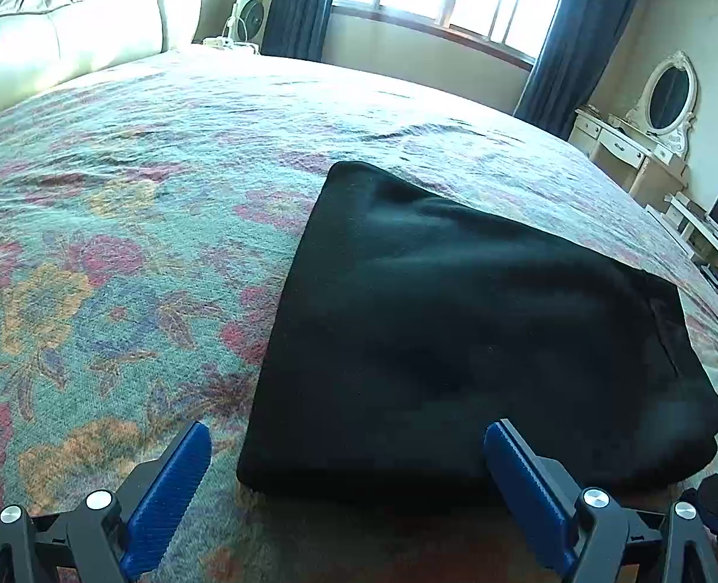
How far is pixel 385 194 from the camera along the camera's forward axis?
25.2 centimetres

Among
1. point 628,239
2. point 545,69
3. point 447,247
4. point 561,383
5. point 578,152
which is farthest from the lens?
point 545,69

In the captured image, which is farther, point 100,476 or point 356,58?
point 356,58

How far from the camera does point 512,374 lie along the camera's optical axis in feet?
0.48

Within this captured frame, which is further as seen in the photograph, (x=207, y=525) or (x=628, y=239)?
(x=628, y=239)

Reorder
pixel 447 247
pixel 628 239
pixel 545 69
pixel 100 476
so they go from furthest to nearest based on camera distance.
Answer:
pixel 545 69
pixel 628 239
pixel 447 247
pixel 100 476

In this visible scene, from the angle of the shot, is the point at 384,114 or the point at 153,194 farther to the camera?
the point at 384,114

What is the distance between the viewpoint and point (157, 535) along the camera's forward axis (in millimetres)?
62

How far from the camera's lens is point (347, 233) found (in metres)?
0.20

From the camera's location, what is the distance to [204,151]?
1.171 ft

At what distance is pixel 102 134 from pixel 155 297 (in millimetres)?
379

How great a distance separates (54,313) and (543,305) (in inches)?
11.08

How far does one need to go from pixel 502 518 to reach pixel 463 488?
4.8cm

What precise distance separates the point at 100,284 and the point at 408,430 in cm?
19.1

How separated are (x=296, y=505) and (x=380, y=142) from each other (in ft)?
1.61

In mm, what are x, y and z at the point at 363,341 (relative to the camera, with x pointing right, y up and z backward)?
(2, -20, -144)

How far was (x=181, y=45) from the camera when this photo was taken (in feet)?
3.94

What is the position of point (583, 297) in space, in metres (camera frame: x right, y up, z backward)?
(0.146, -0.001, -0.202)

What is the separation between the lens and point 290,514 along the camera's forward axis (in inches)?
4.54

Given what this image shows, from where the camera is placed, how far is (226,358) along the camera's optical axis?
163 millimetres

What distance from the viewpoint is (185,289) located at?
190 mm

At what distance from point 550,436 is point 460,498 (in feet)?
0.16

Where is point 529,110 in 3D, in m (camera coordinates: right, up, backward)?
(1.432, 1.552, -2.539)
